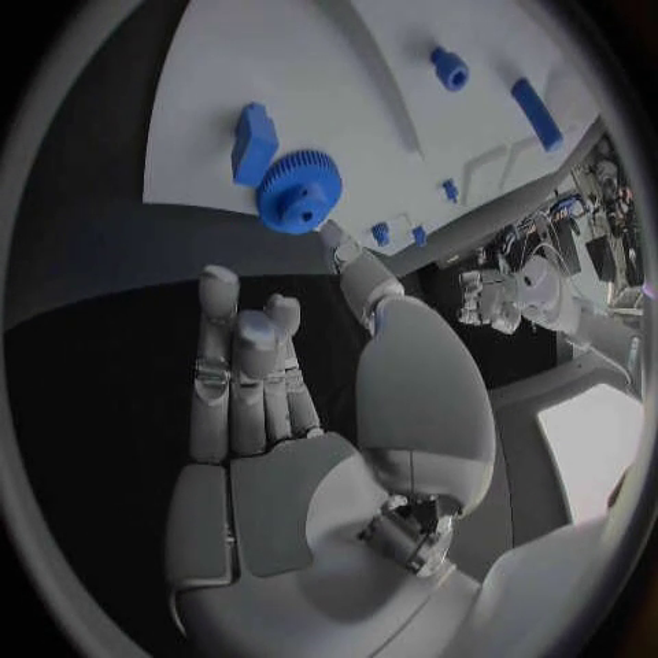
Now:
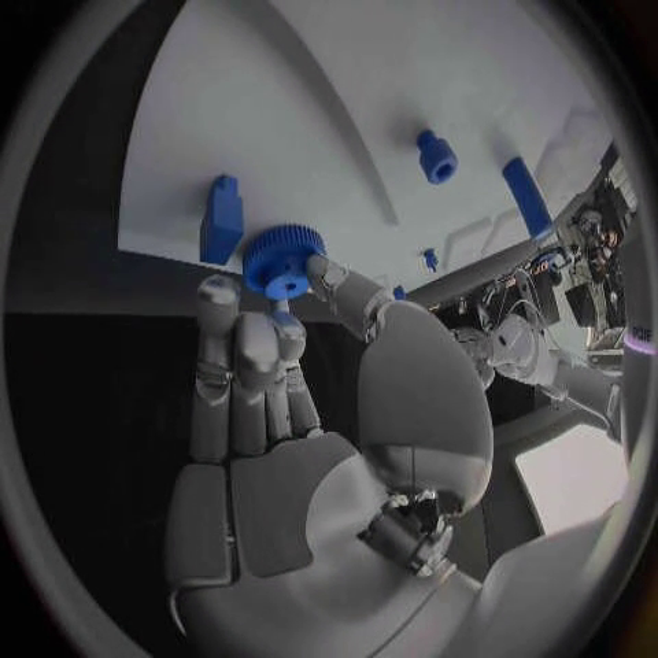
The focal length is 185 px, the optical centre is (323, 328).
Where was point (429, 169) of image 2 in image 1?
[445, 78]
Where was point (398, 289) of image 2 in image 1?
[418, 232]
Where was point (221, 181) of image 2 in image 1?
[250, 109]
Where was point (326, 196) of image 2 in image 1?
[349, 120]
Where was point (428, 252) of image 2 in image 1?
[447, 183]
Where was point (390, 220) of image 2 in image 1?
[409, 145]
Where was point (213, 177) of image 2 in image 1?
[242, 107]
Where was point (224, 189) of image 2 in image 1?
[255, 112]
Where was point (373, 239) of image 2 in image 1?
[394, 167]
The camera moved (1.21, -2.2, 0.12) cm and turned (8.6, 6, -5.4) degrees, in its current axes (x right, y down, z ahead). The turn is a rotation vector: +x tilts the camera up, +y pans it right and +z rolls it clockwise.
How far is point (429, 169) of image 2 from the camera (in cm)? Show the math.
Same point in image 1: (445, 78)
Lens distortion: too large to triangulate
Depth by eye ≈ 5.2 cm
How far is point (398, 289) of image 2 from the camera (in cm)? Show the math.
Same point in image 1: (418, 232)
Lens distortion: too large to triangulate
Depth by eye ≈ 28.6 cm
